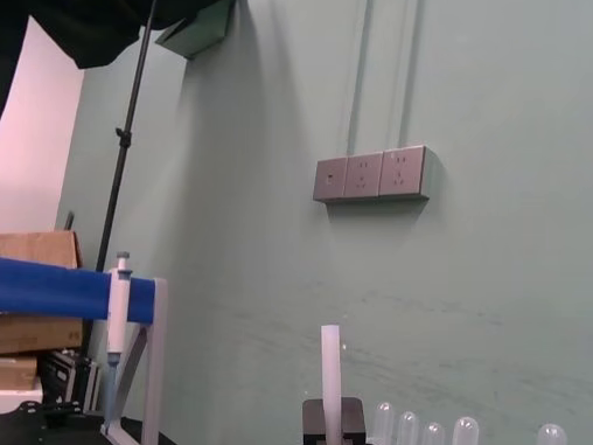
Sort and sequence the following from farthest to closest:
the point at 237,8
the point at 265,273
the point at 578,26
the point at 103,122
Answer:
the point at 103,122 > the point at 237,8 > the point at 265,273 > the point at 578,26

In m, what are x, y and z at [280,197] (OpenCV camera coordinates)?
(-0.038, -0.059, 1.125)

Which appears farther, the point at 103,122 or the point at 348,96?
the point at 103,122

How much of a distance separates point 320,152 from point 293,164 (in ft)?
0.293

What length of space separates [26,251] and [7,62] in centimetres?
72.9

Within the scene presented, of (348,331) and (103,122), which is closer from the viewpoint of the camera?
(348,331)

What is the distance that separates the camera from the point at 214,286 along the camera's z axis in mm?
1259

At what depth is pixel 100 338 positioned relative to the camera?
1.645 metres

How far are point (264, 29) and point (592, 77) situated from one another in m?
0.910

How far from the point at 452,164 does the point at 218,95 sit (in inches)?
34.65

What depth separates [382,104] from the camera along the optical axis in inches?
37.25

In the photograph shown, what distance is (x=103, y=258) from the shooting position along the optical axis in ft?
3.855

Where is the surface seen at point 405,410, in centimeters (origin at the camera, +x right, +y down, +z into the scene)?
(18.6, 32.0, 76.1)

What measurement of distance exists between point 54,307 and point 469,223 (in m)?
0.635

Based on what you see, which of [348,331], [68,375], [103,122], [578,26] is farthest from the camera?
[103,122]

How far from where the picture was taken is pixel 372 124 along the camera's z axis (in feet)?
3.129

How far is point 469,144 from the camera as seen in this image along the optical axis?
78.3 centimetres

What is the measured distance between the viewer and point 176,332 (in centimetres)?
135.7

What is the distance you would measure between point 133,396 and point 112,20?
112.3 cm

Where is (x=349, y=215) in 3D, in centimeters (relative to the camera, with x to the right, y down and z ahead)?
(11.0, -1.4, 95.0)

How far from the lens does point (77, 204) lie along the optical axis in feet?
7.604

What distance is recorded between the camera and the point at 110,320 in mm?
638

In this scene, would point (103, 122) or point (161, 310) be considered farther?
point (103, 122)
